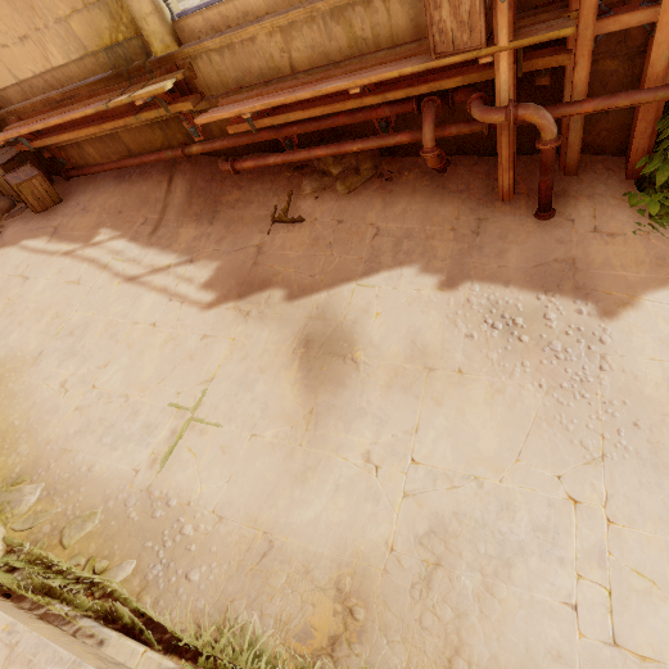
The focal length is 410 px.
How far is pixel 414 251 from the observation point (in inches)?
217

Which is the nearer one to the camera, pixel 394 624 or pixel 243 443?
pixel 394 624

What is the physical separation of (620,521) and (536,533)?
689 mm

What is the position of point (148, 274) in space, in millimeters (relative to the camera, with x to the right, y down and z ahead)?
(-2928, -948, 6486)

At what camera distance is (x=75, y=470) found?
4.60 m

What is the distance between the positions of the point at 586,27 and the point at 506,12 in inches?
36.4

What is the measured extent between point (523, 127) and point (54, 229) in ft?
26.1

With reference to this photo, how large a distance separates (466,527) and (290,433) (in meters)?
1.94

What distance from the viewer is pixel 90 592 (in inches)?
143

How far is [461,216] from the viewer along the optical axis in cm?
559

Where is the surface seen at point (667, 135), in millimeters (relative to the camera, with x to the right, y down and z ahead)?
(3699, -2213, 4578)

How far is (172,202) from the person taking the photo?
7.27 metres

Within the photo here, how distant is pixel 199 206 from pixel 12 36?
13.1 ft

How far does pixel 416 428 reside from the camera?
4.19 metres

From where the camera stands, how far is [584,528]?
11.1 feet

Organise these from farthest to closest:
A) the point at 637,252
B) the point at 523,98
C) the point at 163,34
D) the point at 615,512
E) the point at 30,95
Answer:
the point at 30,95 > the point at 163,34 > the point at 523,98 > the point at 637,252 > the point at 615,512

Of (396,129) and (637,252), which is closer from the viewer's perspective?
(637,252)

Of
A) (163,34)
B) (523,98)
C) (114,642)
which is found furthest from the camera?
(163,34)

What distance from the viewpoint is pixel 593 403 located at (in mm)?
3960

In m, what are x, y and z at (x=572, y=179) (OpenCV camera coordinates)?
(3.06, -2.00, 5.31)

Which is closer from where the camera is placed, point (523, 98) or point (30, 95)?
point (523, 98)

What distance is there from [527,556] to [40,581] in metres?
4.15

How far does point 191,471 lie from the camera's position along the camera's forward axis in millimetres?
4331
